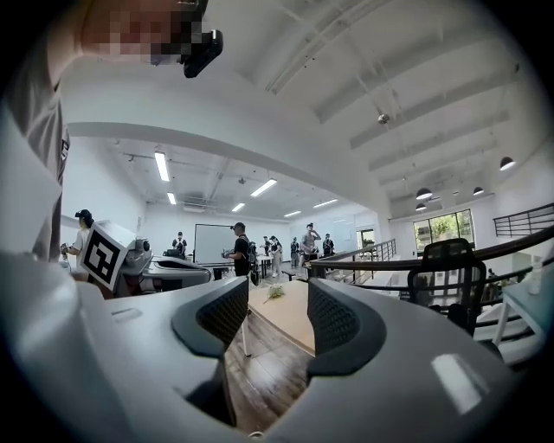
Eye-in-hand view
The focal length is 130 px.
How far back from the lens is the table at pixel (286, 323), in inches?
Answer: About 27.5 in.
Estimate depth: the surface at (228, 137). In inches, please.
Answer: That's 44.5 in.
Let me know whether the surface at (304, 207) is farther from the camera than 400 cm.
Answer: yes
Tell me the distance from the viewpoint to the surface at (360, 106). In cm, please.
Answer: Around 199.9 cm.
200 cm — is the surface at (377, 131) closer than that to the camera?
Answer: no
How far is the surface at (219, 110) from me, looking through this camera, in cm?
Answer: It's about 111.6 cm away.
